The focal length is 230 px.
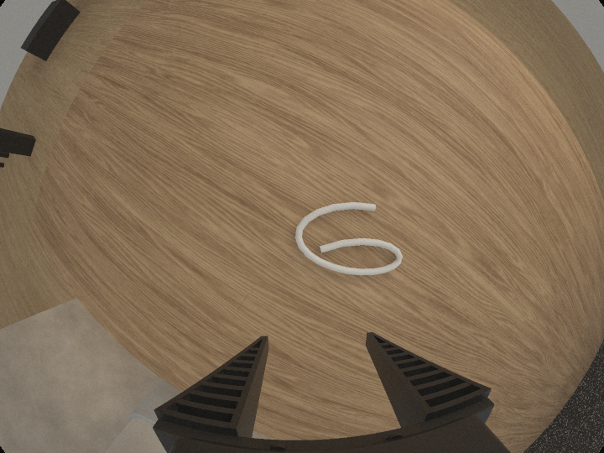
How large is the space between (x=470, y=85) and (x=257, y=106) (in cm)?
24.2

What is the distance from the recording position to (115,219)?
0.20 m

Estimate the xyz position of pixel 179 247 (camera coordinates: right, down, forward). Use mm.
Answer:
(-117, 21, 202)

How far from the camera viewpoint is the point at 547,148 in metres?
0.18

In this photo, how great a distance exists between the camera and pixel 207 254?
0.20 m

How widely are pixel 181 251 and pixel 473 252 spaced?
0.30 m

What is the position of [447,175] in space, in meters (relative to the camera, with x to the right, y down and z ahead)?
(0.142, -0.050, 0.193)

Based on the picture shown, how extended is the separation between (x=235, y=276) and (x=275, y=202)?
0.08m

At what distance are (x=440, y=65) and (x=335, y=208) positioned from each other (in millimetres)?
211

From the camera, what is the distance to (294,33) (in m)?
0.19

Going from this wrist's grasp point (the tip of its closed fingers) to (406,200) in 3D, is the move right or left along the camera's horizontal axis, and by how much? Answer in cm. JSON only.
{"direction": "right", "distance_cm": 8.5}

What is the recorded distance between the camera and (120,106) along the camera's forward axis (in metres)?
0.19

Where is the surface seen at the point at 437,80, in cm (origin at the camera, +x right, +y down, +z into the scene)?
(14.6, -15.8, 18.6)

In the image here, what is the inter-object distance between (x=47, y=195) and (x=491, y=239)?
611 millimetres

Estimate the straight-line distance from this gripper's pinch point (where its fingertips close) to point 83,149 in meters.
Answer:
0.35

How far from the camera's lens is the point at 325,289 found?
20.1 cm

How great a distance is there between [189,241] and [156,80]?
18.9 cm

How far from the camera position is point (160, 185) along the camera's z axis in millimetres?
199

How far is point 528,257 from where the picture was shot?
0.640 feet

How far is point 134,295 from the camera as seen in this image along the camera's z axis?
0.21 meters

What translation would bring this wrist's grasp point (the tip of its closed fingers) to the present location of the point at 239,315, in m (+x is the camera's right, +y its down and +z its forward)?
(-0.069, 0.014, 0.076)
